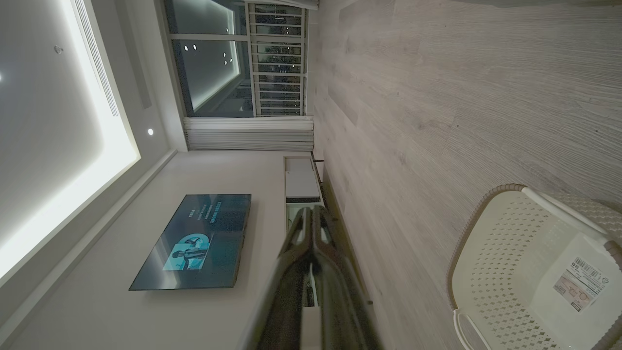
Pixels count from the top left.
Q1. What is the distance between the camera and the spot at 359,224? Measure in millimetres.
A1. 1719 millimetres

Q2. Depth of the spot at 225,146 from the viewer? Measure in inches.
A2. 171.5 inches

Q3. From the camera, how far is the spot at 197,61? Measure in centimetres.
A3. 438.0 centimetres

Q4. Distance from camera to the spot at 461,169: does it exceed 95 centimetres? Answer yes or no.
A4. no

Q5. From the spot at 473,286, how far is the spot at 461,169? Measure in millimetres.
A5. 327 millimetres

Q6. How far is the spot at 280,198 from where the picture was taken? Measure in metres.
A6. 2.910 metres

